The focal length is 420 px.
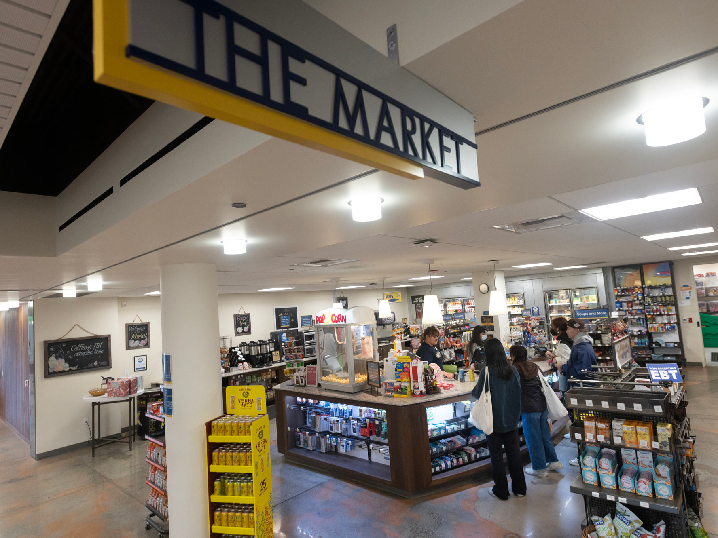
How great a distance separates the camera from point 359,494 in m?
4.82

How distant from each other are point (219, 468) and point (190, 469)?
11.2 inches

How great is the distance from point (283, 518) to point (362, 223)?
339 cm

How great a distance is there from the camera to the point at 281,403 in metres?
6.17

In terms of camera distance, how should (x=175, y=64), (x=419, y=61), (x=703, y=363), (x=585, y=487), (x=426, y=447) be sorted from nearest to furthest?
(x=175, y=64)
(x=419, y=61)
(x=585, y=487)
(x=426, y=447)
(x=703, y=363)

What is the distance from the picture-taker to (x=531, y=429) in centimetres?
474

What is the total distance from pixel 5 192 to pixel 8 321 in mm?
9481

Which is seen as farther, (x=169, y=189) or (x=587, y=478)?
(x=587, y=478)

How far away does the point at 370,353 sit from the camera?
6.10m

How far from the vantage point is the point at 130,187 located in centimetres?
212

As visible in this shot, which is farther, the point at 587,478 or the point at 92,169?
the point at 587,478

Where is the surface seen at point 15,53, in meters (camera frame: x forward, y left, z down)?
(1.14, 0.93, -0.58)

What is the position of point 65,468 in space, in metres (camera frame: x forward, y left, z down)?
(6.79, 4.77, 3.24)

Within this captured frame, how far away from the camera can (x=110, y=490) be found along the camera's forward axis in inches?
223

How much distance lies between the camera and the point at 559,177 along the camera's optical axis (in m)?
2.11

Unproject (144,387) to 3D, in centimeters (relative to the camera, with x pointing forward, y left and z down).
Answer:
(935, 480, 266)

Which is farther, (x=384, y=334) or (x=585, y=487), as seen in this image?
(x=384, y=334)

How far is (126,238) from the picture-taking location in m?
2.68

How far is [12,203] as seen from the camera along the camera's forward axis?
2.94m

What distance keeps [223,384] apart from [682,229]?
884cm

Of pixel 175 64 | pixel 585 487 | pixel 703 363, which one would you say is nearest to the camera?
pixel 175 64

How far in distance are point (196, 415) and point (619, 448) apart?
11.9ft

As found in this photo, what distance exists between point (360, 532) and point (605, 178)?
12.2 feet
